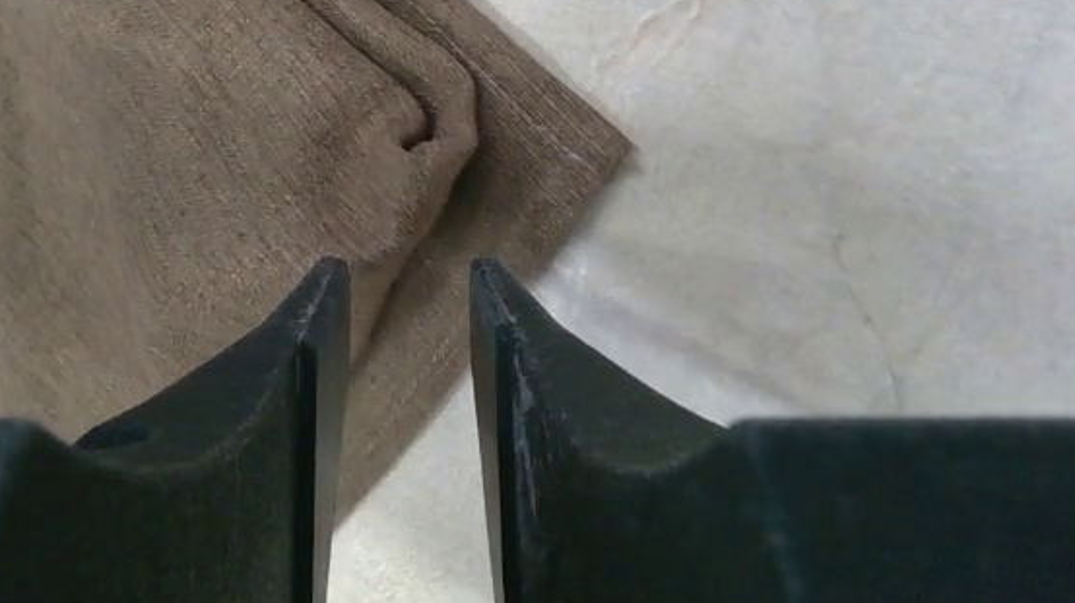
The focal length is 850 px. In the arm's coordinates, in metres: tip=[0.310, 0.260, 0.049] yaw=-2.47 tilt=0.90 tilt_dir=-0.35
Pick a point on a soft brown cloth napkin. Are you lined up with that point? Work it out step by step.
Soft brown cloth napkin: at (181, 92)
Spot straight below the gripper: (497, 238)
Error right in the picture ≈ -0.078 m
Error up in the picture ≈ 0.029 m
Picture right, in the arm's axes = (cos(yaw), sin(yaw)) = (cos(-2.47), sin(-2.47)) = (-0.783, -0.622)
Picture up, in the arm's axes = (-sin(yaw), cos(yaw)) = (0.622, -0.783)
Move = error right × picture right + error up × picture up = -0.078 × (-0.783, -0.622) + 0.029 × (0.622, -0.783) = (0.079, 0.026) m
New position = tip + move = (0.310, 0.260) + (0.079, 0.026) = (0.389, 0.286) m
Distance to move = √(0.079² + 0.026²) = 0.083 m
Lined up (within 0.02 m)? 0.083 ≥ 0.02, so no
